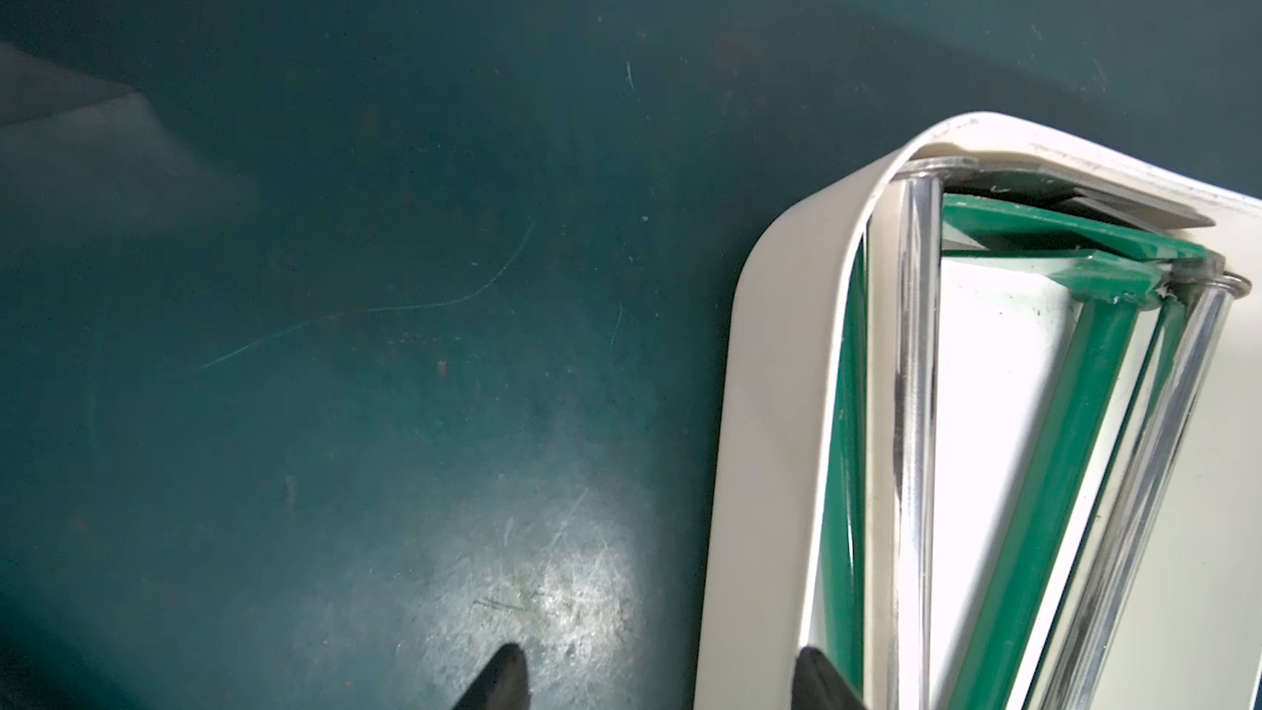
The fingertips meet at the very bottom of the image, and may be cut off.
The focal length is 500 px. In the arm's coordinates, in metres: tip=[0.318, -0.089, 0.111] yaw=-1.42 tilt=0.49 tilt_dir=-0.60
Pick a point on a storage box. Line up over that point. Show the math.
Storage box: pixel (766, 441)
Where the gripper would land: (569, 511)
Error right in the picture ≈ 0.053 m
Error up in the picture ≈ 0.030 m
Picture right, in the arm's axes = (cos(yaw), sin(yaw)) = (cos(-1.42), sin(-1.42)) = (0.150, -0.989)
Picture up, in the arm's axes = (-sin(yaw), cos(yaw)) = (0.989, 0.150)
Move = error right · picture right + error up · picture up = 0.053 · (0.150, -0.989) + 0.030 · (0.989, 0.150) = (0.038, -0.048) m
Target = tip + move = (0.318, -0.089) + (0.038, -0.048) = (0.356, -0.137) m
Distance to move = √(0.038² + (-0.048)²) = 0.061 m
Already lined up (within 0.02 m)? 0.061 ≥ 0.02, so no
